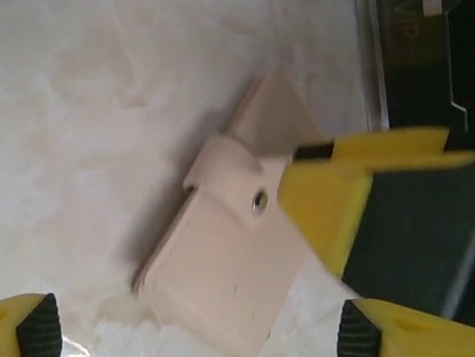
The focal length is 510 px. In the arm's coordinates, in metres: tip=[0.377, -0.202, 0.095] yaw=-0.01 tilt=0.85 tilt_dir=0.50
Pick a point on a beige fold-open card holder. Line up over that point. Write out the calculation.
Beige fold-open card holder: pixel (220, 272)
Going straight down, the gripper lands at: (8, 235)
Error right in the image ≈ 0.080 m
Error up in the image ≈ -0.028 m
Image right, in the arm's axes = (cos(yaw), sin(yaw)) = (cos(-0.01), sin(-0.01)) = (1.000, -0.010)
Image up, in the arm's axes = (-sin(yaw), cos(yaw)) = (0.010, 1.000)
Move = error right × image right + error up × image up = 0.080 × (1.000, -0.010) + (-0.028) × (0.010, 1.000) = (0.080, -0.029) m
New position = tip + move = (0.377, -0.202) + (0.080, -0.029) = (0.457, -0.231) m
Distance to move = √(0.080² + (-0.029)²) = 0.085 m
Lined up before the move (within 0.02 m)? 0.085 ≥ 0.02, so no
